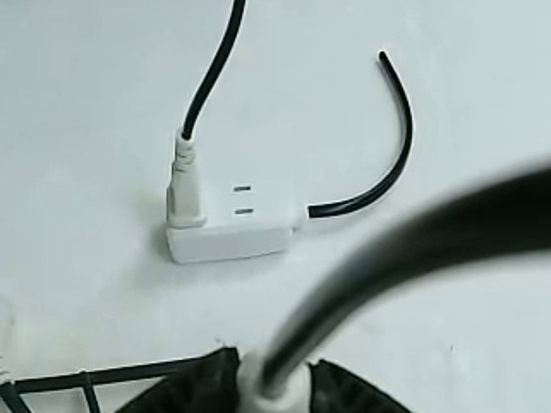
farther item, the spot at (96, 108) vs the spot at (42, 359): the spot at (96, 108)
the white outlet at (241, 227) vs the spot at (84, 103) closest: the white outlet at (241, 227)
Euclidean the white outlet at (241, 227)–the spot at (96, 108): 0.119 m
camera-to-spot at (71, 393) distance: 0.275 m
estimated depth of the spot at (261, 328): 0.288 m
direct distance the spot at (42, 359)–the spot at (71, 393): 0.020 m
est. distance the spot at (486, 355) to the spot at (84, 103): 0.219 m
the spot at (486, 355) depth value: 0.272 m
